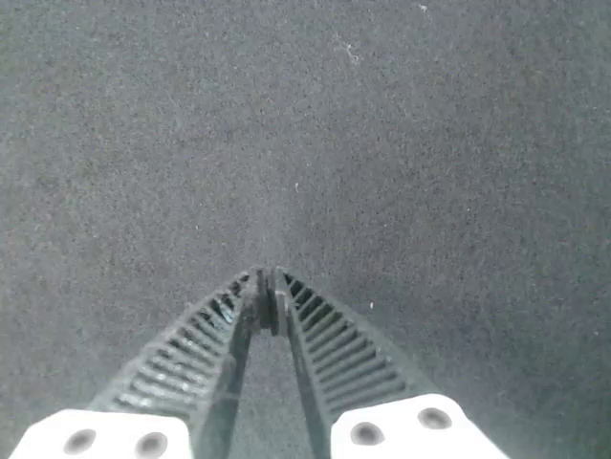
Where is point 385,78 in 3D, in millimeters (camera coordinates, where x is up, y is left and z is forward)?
(52, -28, 150)

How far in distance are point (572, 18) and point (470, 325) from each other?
107 mm

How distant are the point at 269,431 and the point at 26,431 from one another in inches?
3.60

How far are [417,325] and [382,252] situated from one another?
0.087 ft

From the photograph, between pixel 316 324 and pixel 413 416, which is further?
pixel 316 324

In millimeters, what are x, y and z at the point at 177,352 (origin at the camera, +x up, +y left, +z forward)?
(-26, 27, 92)

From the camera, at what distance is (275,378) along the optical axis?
0.149m

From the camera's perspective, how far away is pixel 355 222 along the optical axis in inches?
5.85

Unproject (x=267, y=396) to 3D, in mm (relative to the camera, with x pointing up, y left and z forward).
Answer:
(-57, 13, 149)

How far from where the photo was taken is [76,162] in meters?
0.160

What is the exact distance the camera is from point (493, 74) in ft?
0.479

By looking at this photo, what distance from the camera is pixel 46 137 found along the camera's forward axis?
16.2cm

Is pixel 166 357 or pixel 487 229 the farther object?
pixel 487 229

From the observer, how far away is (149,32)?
0.158 metres

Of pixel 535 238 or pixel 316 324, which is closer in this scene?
pixel 316 324

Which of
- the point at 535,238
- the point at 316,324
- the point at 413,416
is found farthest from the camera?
the point at 535,238

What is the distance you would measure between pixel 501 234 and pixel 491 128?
0.035 metres

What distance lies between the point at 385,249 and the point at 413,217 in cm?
1.4

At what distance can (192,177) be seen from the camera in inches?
6.12

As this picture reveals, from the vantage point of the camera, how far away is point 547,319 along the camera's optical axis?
0.465 ft

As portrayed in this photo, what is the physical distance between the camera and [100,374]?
15.7cm

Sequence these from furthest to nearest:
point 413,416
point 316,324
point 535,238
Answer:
point 535,238, point 316,324, point 413,416

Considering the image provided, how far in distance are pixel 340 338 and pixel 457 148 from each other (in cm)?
8.4
